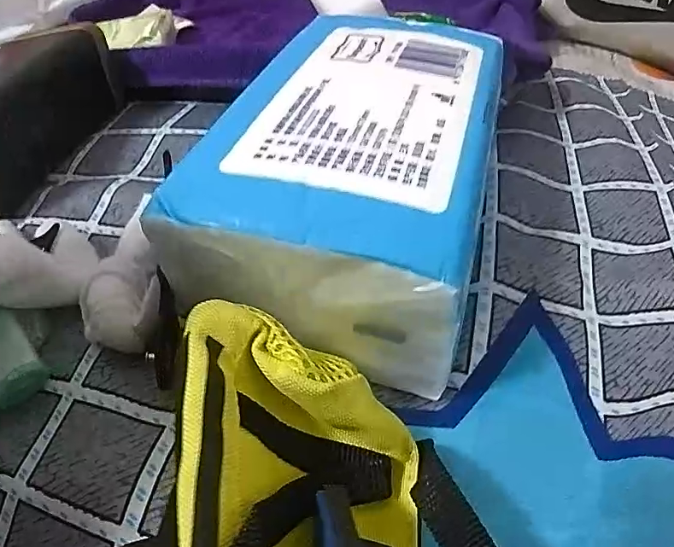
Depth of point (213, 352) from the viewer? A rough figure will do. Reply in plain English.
Point (213, 352) sits 4 inches from the camera.

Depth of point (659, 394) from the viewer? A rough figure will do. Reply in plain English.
Point (659, 394) sits 6 inches from the camera.

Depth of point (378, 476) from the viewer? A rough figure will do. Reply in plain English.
Point (378, 476) sits 5 inches from the camera.

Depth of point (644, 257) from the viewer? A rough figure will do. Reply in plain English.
Point (644, 257) sits 8 inches from the camera.

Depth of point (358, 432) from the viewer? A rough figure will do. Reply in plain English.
Point (358, 432) sits 5 inches from the camera.

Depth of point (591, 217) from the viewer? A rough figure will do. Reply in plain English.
Point (591, 217) sits 8 inches from the camera.

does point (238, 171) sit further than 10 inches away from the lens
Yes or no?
No

